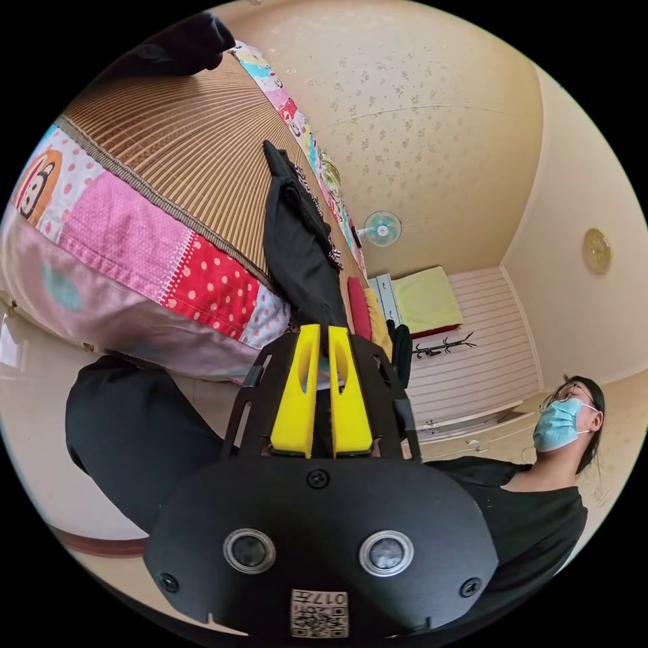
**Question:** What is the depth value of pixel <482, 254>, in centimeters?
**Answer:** 247.7 cm

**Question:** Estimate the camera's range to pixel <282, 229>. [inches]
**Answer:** 15.4 in

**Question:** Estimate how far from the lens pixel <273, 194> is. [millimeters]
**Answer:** 347 mm

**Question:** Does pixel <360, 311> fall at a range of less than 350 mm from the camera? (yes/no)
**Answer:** no

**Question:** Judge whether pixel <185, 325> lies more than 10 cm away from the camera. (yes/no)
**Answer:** yes

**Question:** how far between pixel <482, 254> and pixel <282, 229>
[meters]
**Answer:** 3.639 m

